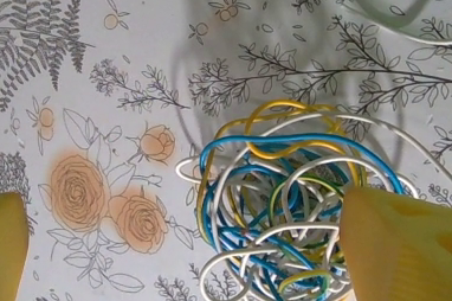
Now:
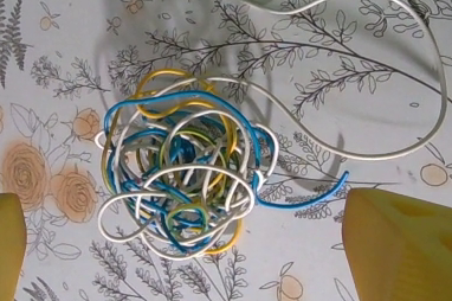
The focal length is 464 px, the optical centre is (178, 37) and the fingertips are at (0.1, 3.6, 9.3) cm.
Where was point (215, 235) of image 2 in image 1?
[331, 299]
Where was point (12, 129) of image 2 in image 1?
[64, 138]
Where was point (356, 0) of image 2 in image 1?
out of view
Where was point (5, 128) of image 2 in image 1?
[55, 135]
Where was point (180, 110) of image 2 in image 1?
[299, 151]
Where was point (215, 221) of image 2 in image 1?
[336, 286]
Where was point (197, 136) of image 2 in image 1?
[319, 185]
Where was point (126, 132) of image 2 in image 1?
[229, 171]
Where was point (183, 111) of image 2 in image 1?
[303, 153]
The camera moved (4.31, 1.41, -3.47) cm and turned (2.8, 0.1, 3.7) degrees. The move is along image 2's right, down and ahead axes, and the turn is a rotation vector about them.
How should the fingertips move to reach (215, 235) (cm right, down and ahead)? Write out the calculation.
Same point in image 1: (331, 299)
Lens distortion: small
Without the rotation = (331, 299) rotated by (-2.8, -0.1, -3.7) degrees = (352, 319)
Parallax in x = 352 - 215 = 137 px
Pixels from centre = 352 - 178 = 174 px
Depth = (focal length * move right - pixels from centre * move ahead) / parallax = (464 * 4.31 - 174 * (-3.47)) / 137 = (1999.84 - (-603.78)) / 137 = 2603.62 / 137 = 19.0 cm
Right of the camera = (x - centre x) * depth / focal length = (215 - 178) * 19.0 / 464 = 1.5 cm
Down from the camera = (y - centre y) * depth / focal length = (235 - 37) * 19.0 / 464 = 8.1 cm
Offset = (right, down, depth) - fingertips = (1.5, 8.1, 19.0) - (0.1, 3.6, 9.3) = (1.4, 4.5, 9.7) cm
If I closed now, would that point be between the fingertips? no
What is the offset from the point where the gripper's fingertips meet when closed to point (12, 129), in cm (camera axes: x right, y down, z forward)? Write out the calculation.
Same point in image 1: (64, 138)
Lens distortion: small
Without the rotation = (64, 138) rotated by (-2.8, -0.1, -3.7) degrees = (69, 169)
Parallax in x = 69 - 12 = 57 px
Pixels from centre = 69 - 178 = -109 px
Depth = (focal length * move right - pixels from centre * move ahead) / parallax = (464 * 4.31 - (-109) * (-3.47)) / 57 = (1999.84 - 378.23) / 57 = 1621.61 / 57 = 28.4 cm
Right of the camera = (x - centre x) * depth / focal length = (12 - 178) * 28.4 / 464 = -10.2 cm
Down from the camera = (y - centre y) * depth / focal length = (129 - 37) * 28.4 / 464 = 5.6 cm
Offset = (right, down, depth) - fingertips = (-10.2, 5.6, 28.4) - (0.1, 3.6, 9.3) = (-10.3, 2.0, 19.1) cm
If I closed now, would that point be between the fingertips? no
